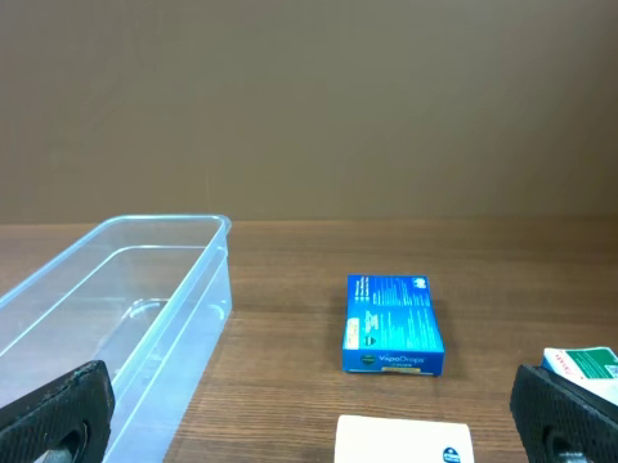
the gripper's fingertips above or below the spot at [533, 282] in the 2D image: below
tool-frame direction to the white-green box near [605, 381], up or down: down
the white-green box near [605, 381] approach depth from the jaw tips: 158 mm
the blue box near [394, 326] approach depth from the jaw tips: 222 mm
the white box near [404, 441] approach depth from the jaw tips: 98 mm
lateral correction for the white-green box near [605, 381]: right by 204 mm
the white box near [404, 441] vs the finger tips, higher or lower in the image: lower
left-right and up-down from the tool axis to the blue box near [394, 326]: right by 60 mm, down by 154 mm
